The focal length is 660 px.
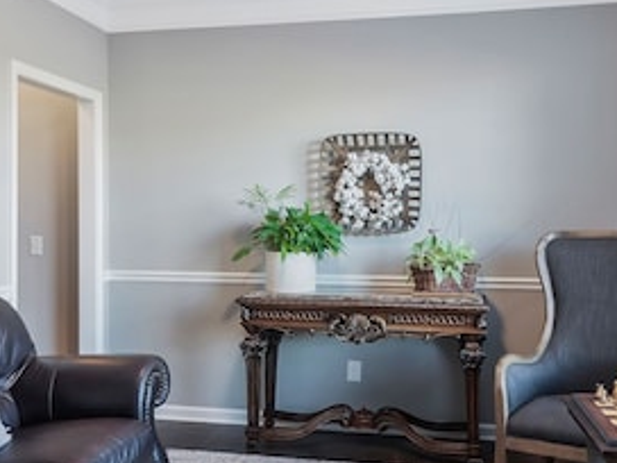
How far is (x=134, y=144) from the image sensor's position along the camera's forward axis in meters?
4.20

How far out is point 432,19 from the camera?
379 cm

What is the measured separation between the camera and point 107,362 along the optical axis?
271cm

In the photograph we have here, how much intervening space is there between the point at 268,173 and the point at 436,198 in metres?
1.02

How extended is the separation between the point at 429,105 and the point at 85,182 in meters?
2.18

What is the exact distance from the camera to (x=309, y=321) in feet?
11.5

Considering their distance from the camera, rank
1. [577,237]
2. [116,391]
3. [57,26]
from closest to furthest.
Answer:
[116,391] < [577,237] < [57,26]

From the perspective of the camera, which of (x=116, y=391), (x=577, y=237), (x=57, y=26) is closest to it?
(x=116, y=391)

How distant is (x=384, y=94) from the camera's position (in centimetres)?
387

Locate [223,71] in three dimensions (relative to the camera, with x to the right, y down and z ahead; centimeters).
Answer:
(-52, -98, 407)

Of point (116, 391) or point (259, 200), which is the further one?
point (259, 200)

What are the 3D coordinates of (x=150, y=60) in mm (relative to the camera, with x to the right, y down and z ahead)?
(-993, -1080, 4169)

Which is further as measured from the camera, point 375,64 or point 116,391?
point 375,64

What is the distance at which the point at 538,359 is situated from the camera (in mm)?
3042

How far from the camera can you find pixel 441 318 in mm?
3324

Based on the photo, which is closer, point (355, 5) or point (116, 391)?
point (116, 391)

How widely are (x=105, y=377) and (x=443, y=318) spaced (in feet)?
5.41

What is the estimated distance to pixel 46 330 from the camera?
4648 millimetres

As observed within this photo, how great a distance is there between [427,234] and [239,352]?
135 cm

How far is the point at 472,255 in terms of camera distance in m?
3.68

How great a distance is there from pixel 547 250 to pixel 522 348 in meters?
0.82

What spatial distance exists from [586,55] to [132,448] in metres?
3.06

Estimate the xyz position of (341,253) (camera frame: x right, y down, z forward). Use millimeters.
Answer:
(195, 128, 3885)
